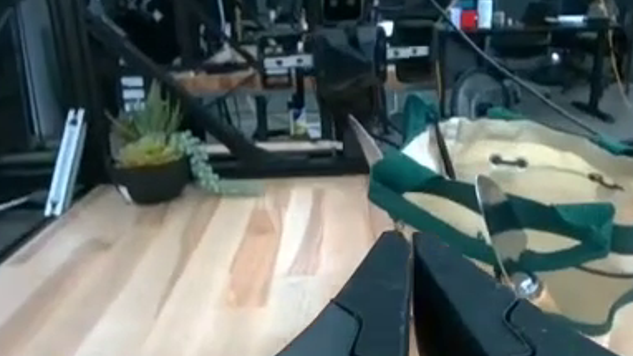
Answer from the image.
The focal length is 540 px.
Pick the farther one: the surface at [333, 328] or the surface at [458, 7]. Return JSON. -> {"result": "surface at [458, 7]"}
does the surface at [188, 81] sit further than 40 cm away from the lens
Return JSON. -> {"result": true}
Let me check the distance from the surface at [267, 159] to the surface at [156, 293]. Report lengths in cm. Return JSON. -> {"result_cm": 31.0}
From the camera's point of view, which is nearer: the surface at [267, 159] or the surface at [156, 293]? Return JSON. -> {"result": "surface at [156, 293]"}
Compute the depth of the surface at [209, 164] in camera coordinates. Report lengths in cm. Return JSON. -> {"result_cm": 70.8}
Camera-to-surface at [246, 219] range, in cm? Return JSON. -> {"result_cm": 62.7}
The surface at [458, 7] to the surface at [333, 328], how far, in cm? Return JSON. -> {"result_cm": 401.4}
